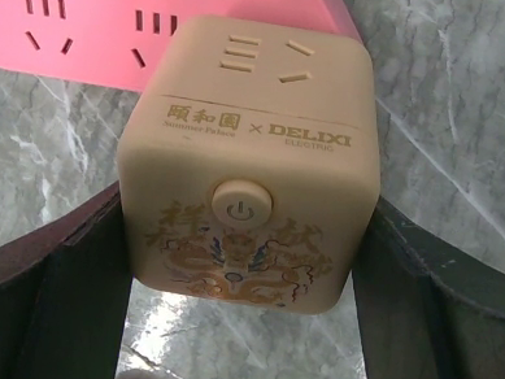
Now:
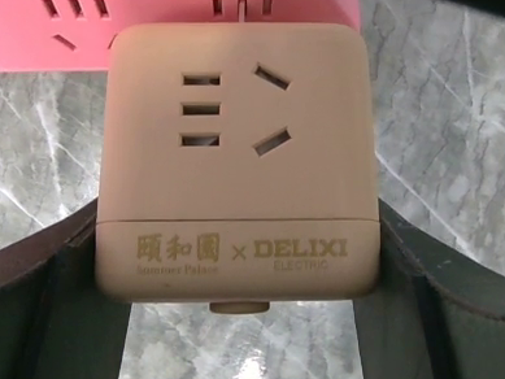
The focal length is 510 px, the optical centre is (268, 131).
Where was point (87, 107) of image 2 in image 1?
out of view
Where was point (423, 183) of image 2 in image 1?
hidden
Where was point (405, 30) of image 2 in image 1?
out of view
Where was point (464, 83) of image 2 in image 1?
out of view
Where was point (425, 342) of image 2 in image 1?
on the gripper
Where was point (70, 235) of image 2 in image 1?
on the gripper
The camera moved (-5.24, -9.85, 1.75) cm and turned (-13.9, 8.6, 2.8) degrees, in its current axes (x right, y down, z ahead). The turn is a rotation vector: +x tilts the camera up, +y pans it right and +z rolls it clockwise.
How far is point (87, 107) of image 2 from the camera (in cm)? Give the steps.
In image 1: out of view, so can't triangulate
Depth by eye ≈ 17.1 cm
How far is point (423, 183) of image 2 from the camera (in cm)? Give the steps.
In image 1: hidden, so can't triangulate
Depth by eye ≈ 18.4 cm
